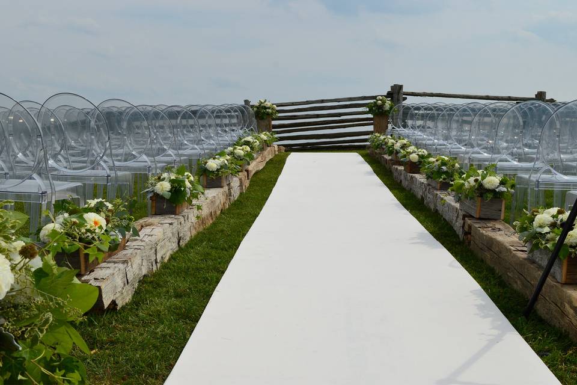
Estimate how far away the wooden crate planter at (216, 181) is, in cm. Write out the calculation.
Endpoints: (201, 181), (230, 181)
Real size ~ 31.2 cm
Size in pixels = 230 - 201 = 29 px
Focal length ~ 550 px
Distance = focal length * real size / size in pixels = 550 * 31.2 / 29 = 591.7 cm
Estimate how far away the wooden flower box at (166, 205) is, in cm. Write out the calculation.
Endpoints: (150, 205), (188, 205)
Real size ~ 29.4 cm
Size in pixels = 188 - 150 = 38 px
Distance = focal length * real size / size in pixels = 550 * 29.4 / 38 = 425.5 cm
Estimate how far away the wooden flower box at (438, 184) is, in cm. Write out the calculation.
Endpoints: (426, 181), (450, 186)
Real size ~ 25.2 cm
Size in pixels = sqrt((450 - 426)**2 + (186 - 181)**2) = 25 px
Distance = focal length * real size / size in pixels = 550 * 25.2 / 25 = 554.4 cm
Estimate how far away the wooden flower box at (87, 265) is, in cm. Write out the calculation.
Endpoints: (54, 258), (127, 241)
Real size ~ 38.3 cm
Size in pixels = sqrt((127 - 54)**2 + (258 - 241)**2) = 75 px
Distance = focal length * real size / size in pixels = 550 * 38.3 / 75 = 280.9 cm
